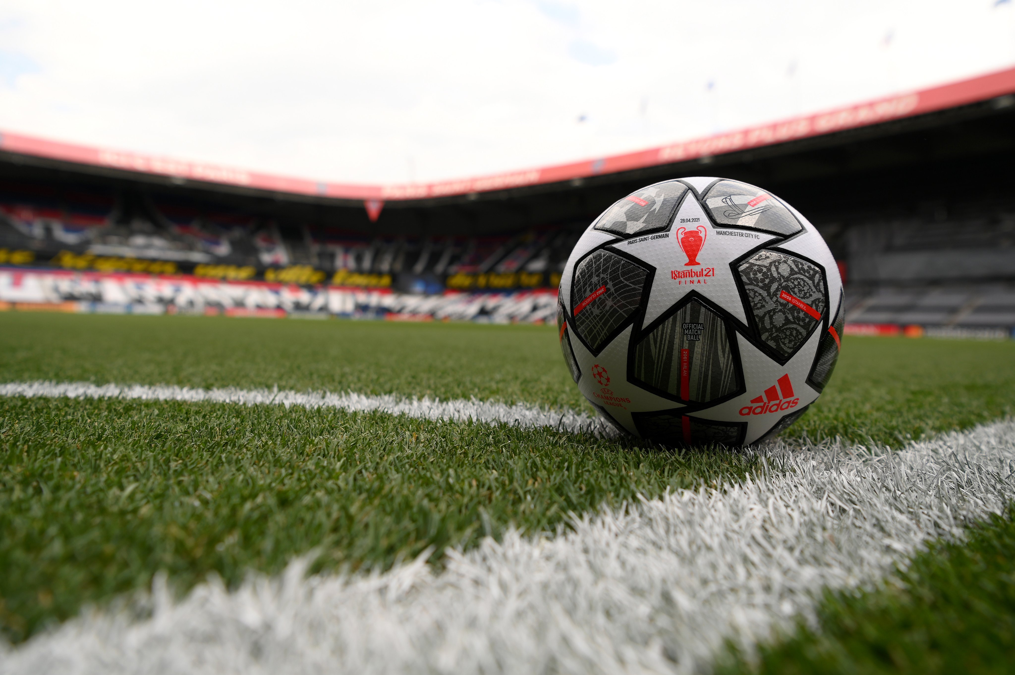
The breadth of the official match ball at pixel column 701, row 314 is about 22.2 cm.
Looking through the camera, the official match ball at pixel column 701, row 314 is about 49.0 cm away.
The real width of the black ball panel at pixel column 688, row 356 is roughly 7.9 cm.
